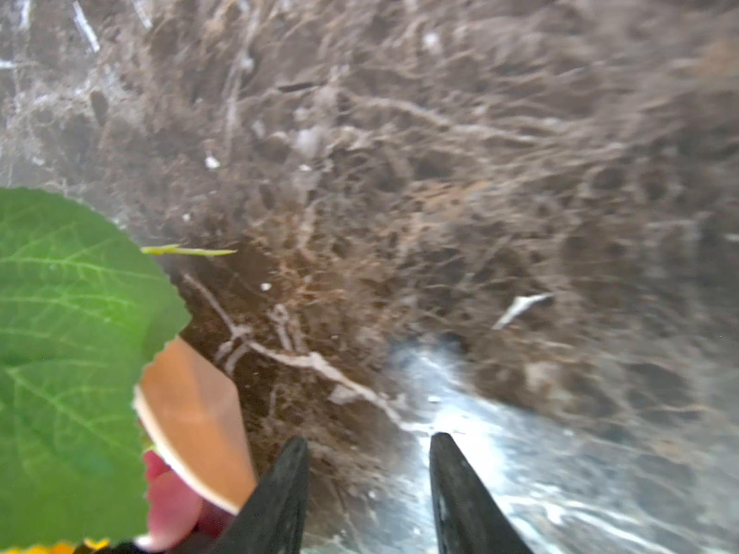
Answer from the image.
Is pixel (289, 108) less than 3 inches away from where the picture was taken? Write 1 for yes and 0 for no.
0
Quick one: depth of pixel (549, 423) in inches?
Roughly 3.9 inches
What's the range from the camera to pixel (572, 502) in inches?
Roughly 4.0 inches
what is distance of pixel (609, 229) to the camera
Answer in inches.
Roughly 3.3 inches
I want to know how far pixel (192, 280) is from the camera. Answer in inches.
Roughly 6.3 inches
